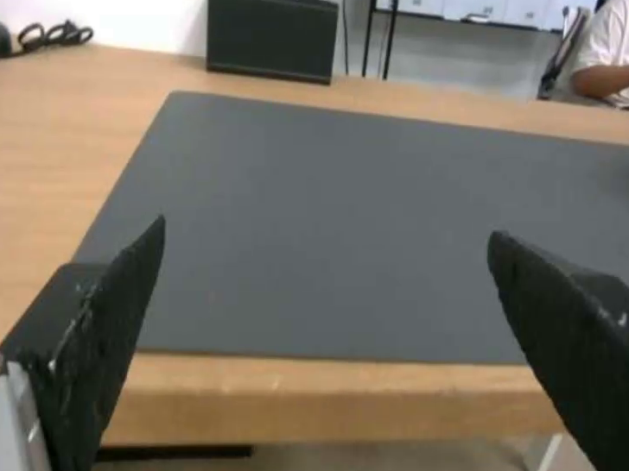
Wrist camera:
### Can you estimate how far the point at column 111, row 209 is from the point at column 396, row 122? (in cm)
36.9 centimeters.

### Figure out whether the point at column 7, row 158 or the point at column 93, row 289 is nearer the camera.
The point at column 93, row 289.

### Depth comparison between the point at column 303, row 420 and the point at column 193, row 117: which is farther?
The point at column 193, row 117.

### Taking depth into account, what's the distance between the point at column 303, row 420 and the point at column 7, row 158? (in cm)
29.0 centimeters.

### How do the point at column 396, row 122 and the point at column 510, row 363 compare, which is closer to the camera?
The point at column 510, row 363.

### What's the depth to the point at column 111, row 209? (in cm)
27.2 centimeters.

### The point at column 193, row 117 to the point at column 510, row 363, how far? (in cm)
35.7 centimeters.

